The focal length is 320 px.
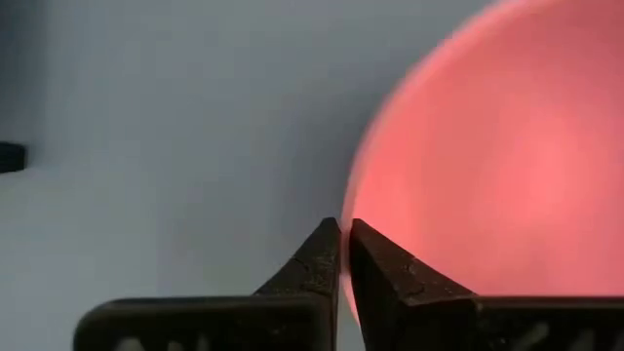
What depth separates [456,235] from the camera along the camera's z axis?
0.137 meters

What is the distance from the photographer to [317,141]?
0.560ft

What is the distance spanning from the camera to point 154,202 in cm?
15.8

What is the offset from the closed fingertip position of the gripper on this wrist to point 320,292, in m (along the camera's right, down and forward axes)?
(-0.009, 0.002, -0.050)

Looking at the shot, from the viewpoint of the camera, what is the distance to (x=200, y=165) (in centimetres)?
16.1

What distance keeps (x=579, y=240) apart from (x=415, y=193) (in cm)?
7.9

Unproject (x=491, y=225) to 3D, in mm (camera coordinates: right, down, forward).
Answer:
(79, 21, 139)

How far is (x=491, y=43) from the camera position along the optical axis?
10.8 cm

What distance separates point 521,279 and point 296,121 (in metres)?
0.129

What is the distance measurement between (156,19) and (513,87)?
163 millimetres

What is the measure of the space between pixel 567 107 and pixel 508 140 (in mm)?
26

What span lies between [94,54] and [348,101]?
0.127 m

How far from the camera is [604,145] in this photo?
131 millimetres

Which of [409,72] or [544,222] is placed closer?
[544,222]

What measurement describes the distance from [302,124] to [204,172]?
0.057 metres

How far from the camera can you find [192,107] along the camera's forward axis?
15.8 cm

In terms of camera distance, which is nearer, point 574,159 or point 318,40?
point 574,159

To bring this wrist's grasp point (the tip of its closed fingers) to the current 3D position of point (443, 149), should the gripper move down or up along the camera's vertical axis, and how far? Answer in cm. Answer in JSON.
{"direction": "up", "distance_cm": 3.1}

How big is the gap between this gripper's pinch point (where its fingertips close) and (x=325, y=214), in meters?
0.065

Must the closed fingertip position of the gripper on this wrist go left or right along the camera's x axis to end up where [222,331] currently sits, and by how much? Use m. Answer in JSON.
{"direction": "left", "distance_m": 0.021}

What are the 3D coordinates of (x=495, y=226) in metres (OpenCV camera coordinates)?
(0.080, 0.021, 0.139)

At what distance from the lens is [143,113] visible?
6.08 inches

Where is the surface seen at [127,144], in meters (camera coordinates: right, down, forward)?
(-0.092, -0.017, 0.154)

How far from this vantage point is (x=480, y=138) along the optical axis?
13.0 centimetres
